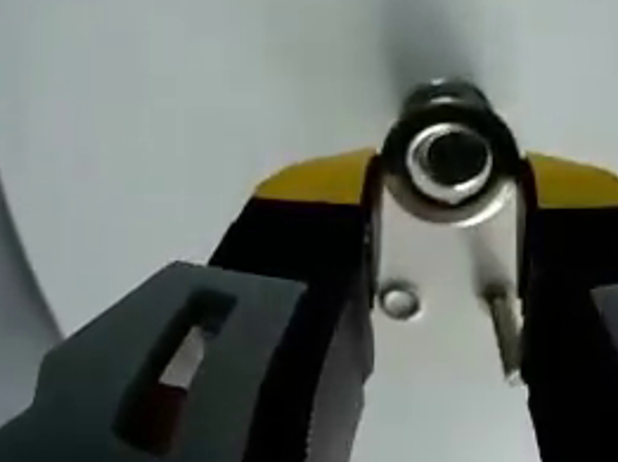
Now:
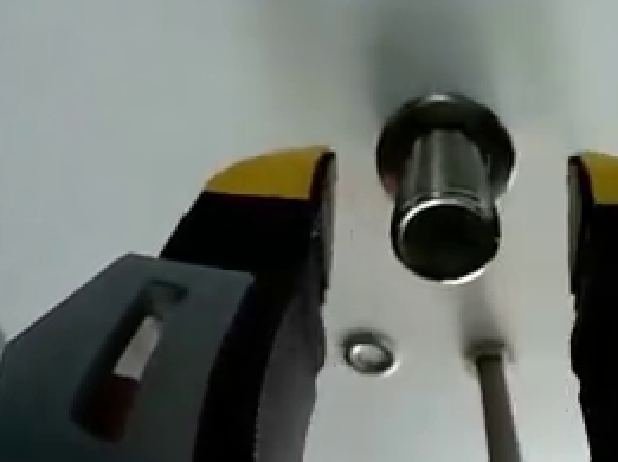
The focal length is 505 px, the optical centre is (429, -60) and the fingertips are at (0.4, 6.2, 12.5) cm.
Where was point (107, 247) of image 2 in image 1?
[156, 255]
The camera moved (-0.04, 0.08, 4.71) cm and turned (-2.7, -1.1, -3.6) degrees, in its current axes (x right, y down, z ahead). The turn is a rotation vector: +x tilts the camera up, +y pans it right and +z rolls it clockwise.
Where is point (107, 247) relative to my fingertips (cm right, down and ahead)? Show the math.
Match in image 1: (156, 255)
Lens distortion: too large to triangulate
Depth ≈ 13.4 cm
Right of the camera ≈ -12.1 cm
Down from the camera ≈ 11.5 cm
From the fingertips = (right, down, depth) − fingertips = (-12.1, 11.5, 13.4) − (0.4, 6.2, 12.5) = (-12.5, 5.3, 0.9) cm
If I closed now, would that point be between the fingertips? no
